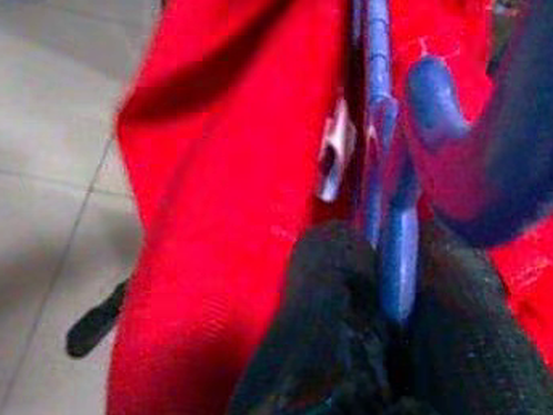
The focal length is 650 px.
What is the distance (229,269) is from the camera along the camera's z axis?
0.110m

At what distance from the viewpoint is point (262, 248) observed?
11.5cm

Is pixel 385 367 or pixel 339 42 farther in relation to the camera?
pixel 339 42

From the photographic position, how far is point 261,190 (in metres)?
0.121

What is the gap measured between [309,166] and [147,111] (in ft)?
0.195

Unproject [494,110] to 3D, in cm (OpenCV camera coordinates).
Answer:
(1.9, -0.8, 5.3)

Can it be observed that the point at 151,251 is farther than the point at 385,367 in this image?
Yes

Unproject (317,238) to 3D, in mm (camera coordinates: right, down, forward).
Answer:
(5, 4, 78)

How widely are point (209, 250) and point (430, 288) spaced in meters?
0.050

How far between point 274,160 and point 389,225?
5.6 centimetres

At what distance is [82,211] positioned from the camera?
3.576 feet

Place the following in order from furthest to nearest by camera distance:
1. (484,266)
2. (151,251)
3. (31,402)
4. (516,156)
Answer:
(31,402) → (151,251) → (484,266) → (516,156)

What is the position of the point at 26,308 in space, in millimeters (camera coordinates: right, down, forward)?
(-365, 147, 957)

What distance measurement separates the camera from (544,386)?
0.060m

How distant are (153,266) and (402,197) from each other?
0.052 metres

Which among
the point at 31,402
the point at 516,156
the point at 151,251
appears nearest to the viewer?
the point at 516,156

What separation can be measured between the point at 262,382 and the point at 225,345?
1.63 inches

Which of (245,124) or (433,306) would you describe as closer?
(433,306)

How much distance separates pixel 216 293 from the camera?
10.7cm

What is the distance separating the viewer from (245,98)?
136 mm

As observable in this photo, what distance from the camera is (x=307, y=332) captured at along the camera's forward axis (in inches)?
2.54

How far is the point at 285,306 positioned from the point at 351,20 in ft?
0.334

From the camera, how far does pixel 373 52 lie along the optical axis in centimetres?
12.7
